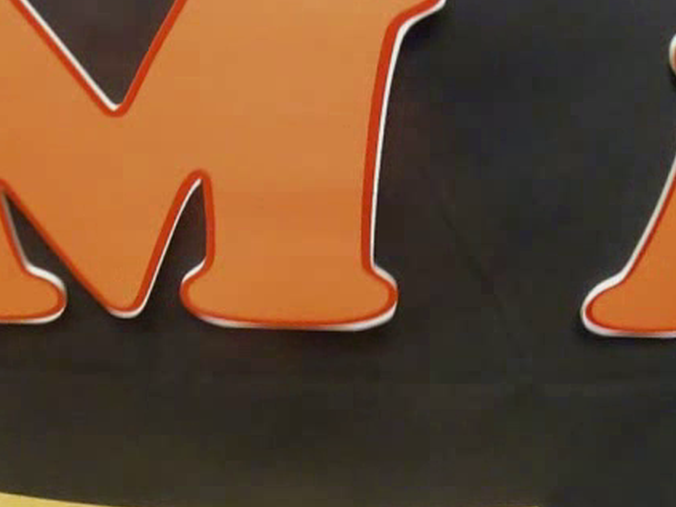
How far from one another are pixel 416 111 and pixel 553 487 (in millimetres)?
510

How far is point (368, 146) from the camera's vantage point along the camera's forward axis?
28.1 cm

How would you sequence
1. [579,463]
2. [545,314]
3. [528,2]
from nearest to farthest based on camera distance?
[528,2] → [545,314] → [579,463]

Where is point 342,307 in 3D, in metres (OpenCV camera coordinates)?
(0.003, 0.041, 0.340)

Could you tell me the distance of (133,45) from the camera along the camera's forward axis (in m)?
0.237

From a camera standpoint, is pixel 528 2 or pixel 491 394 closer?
pixel 528 2

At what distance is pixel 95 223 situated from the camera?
0.294 metres

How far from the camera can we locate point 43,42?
8.93 inches

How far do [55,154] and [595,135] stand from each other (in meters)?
0.321

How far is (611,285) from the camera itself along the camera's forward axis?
345 millimetres

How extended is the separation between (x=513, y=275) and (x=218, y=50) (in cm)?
24.5

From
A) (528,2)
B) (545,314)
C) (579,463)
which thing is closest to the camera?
(528,2)

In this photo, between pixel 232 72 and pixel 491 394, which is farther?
pixel 491 394

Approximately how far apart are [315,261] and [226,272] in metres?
0.057

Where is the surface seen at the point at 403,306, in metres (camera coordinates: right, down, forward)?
(0.045, 0.040, 0.350)

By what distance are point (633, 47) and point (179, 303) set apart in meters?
0.354

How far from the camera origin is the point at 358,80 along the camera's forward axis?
260 millimetres

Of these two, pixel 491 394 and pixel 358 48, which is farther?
pixel 491 394

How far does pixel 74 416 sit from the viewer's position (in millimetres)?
404

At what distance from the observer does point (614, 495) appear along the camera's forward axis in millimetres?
522

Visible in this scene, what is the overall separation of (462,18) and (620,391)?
384 mm

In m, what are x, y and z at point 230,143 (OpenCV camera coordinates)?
(-0.056, -0.071, 0.273)

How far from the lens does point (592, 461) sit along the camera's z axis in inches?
18.90
